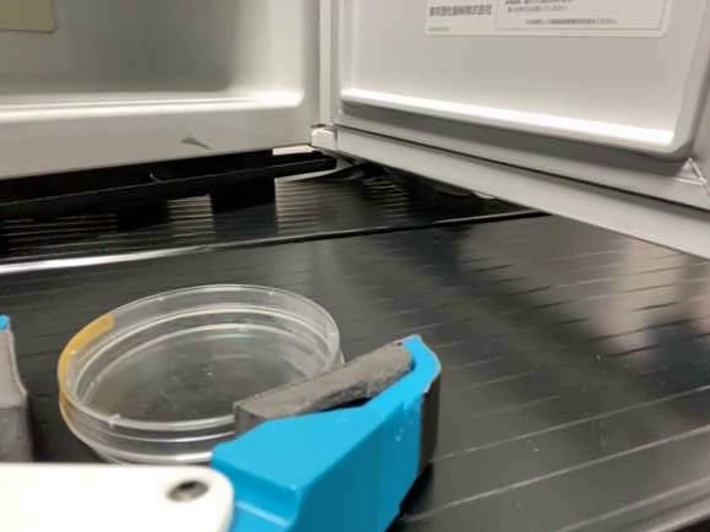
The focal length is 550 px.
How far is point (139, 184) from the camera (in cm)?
37.4
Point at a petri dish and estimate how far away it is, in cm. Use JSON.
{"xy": [163, 337], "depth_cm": 22.3}
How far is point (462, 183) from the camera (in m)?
0.345
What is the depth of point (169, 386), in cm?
20.2
